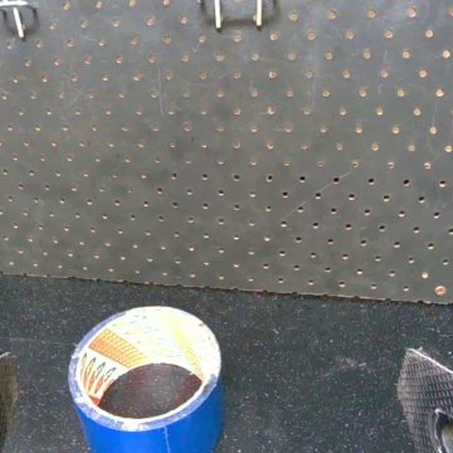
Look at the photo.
Q: How far is the pegboard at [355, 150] from me, looking through this camera? Measure in mm.
A: I'd estimate 300 mm.
Q: How far should the hand move laterally to line up with the pegboard? Measure in mm.
A: It's 102 mm to the right.
Q: Tell me if the tape roll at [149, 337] is further right than the fingers. (yes/no)
A: no
Q: Depth estimate for the tape roll, please. Measure in mm.
A: Its depth is about 279 mm.
